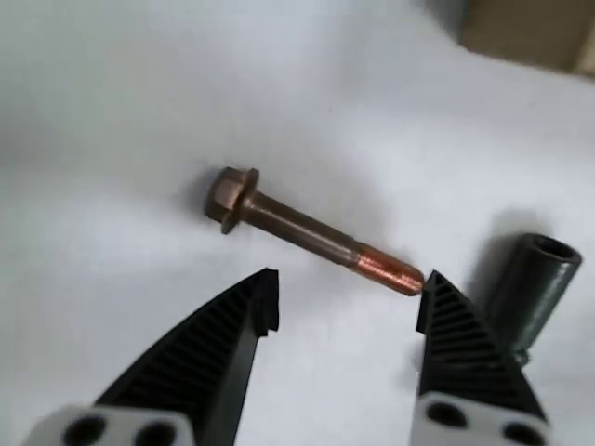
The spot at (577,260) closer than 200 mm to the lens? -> yep
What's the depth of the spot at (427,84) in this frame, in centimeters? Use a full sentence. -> The camera sees the spot at (427,84) at a depth of 11.7 cm.
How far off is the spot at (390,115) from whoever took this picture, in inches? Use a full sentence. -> The spot at (390,115) sits 4.8 in from the camera.
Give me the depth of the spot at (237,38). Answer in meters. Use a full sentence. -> From where the picture was taken, the spot at (237,38) is about 0.113 m away.
